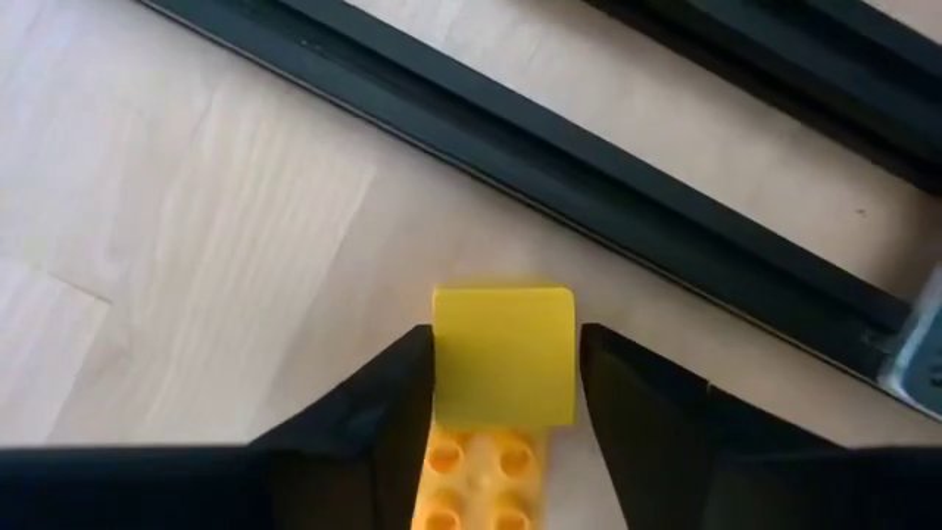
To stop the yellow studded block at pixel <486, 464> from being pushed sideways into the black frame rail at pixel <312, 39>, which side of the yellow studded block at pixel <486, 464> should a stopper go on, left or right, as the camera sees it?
left
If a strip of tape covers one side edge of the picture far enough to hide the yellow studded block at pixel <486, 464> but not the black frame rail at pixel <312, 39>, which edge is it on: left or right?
right
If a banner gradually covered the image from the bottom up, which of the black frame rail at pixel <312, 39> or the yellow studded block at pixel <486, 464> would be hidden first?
the yellow studded block
